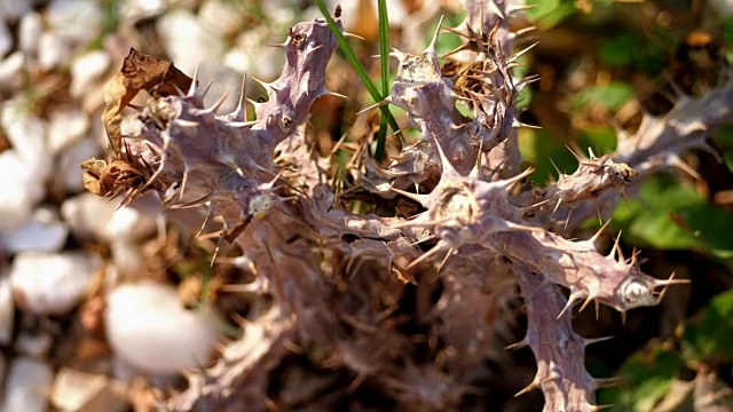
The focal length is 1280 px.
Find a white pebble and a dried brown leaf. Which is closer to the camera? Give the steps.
White pebble: at (158, 329), depth ≈ 37.6 cm
Dried brown leaf: at (135, 82), depth ≈ 24.5 cm
Depths: 24.5 < 37.6
Closer: dried brown leaf
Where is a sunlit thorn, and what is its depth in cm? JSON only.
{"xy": [242, 101], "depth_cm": 24.5}
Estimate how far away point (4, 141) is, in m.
0.409
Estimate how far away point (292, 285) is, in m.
0.296
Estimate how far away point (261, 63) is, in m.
0.403
